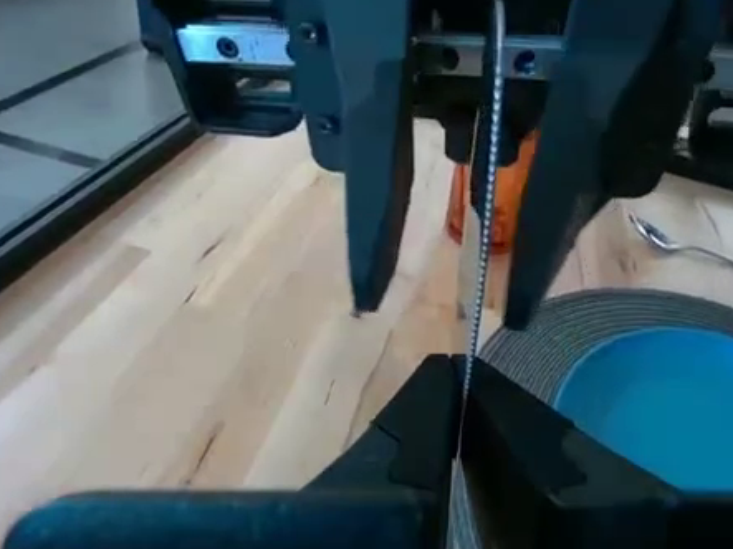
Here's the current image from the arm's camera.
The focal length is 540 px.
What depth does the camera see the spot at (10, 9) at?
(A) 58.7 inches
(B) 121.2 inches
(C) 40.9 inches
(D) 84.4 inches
(B)
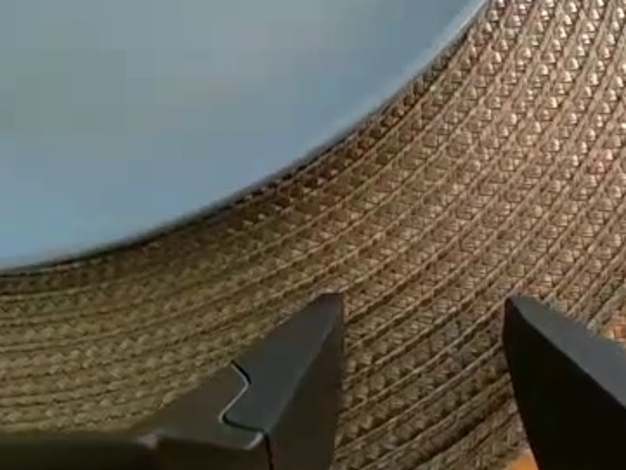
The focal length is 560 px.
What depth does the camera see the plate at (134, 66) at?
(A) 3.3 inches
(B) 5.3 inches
(B)
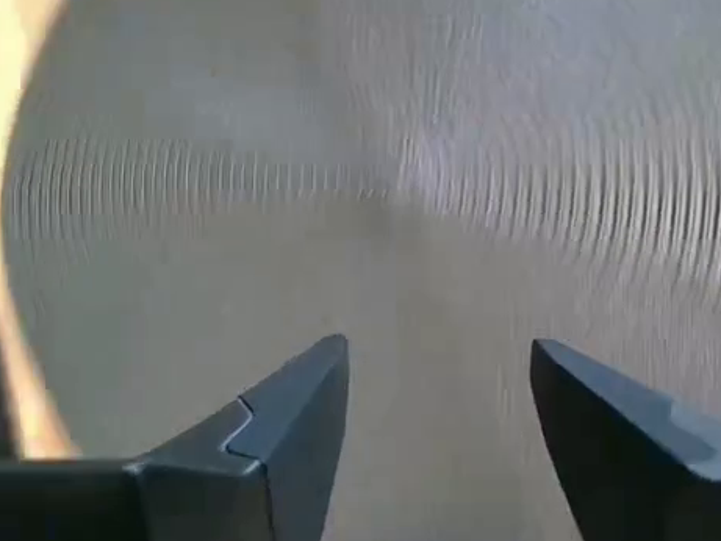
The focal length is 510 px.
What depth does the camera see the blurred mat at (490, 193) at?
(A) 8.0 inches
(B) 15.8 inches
(A)
